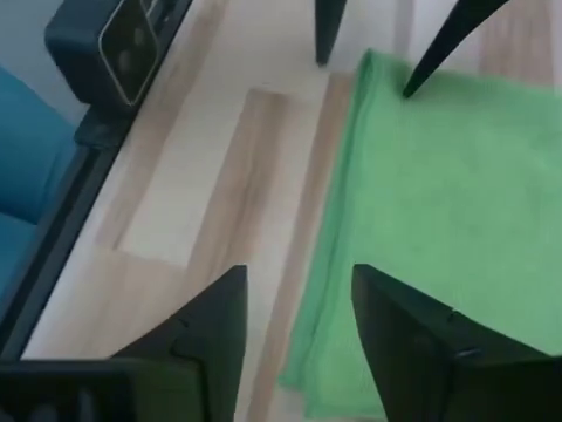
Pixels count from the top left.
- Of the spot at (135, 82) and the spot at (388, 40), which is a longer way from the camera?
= spot at (388, 40)
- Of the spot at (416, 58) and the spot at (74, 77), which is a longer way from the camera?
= spot at (416, 58)
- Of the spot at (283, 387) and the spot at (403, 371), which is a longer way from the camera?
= spot at (283, 387)
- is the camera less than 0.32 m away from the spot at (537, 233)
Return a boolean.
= True
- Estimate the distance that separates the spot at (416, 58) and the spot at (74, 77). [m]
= 0.192
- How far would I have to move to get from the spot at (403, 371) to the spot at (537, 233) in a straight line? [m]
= 0.154
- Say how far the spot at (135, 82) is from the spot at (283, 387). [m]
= 0.158
